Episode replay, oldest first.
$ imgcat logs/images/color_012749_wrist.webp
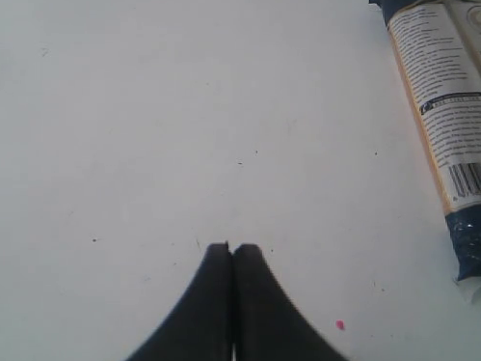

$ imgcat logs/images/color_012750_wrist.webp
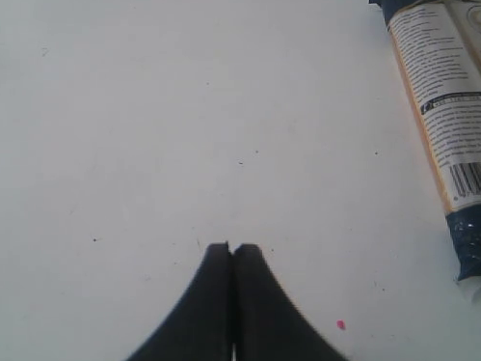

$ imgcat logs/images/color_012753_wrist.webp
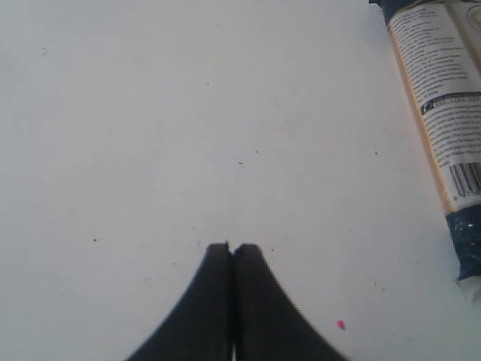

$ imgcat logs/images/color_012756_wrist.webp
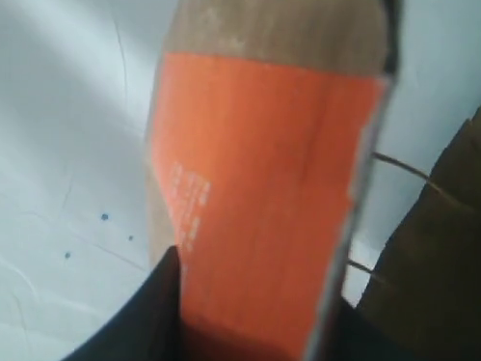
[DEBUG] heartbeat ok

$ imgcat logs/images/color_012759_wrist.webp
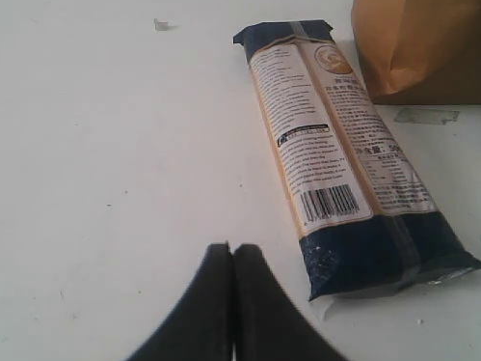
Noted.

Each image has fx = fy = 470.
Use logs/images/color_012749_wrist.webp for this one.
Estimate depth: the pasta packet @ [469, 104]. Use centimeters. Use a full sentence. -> The z-distance from the camera to the pasta packet @ [469, 104] is 32.3 cm.
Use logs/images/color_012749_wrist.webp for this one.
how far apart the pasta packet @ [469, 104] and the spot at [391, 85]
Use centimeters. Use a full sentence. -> The vector from the pasta packet @ [469, 104] to the spot at [391, 85] has a length of 7.3 cm.
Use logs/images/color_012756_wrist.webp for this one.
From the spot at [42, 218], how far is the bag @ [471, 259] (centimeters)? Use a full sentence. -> Measured point to point, the spot at [42, 218] and the bag @ [471, 259] are 44.3 cm apart.
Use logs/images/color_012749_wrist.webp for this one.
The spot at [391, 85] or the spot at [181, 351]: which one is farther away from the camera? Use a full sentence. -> Between the spot at [391, 85] and the spot at [181, 351], the more distant from the lens is the spot at [391, 85].
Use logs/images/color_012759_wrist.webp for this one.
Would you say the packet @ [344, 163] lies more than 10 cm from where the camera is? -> yep
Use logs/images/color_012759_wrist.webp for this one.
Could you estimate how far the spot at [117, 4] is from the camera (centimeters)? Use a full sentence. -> The spot at [117, 4] sits 55.7 cm from the camera.
